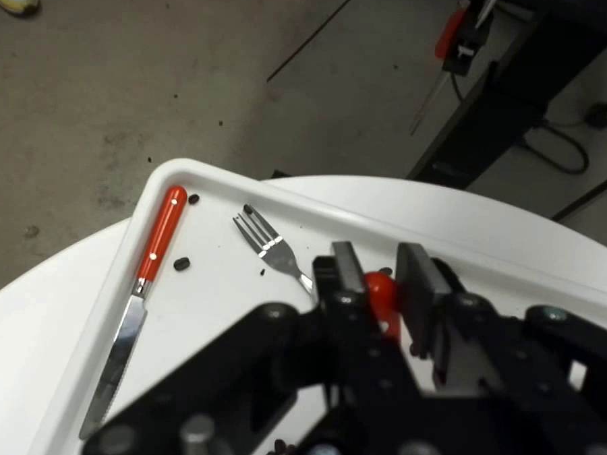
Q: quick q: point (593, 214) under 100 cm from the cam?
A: No
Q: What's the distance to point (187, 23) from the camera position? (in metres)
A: About 1.388 m
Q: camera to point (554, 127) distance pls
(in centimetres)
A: About 138.4 cm
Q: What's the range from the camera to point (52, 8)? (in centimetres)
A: About 136.0 cm
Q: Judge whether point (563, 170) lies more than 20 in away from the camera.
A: Yes
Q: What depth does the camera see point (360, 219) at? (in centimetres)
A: About 42.1 cm
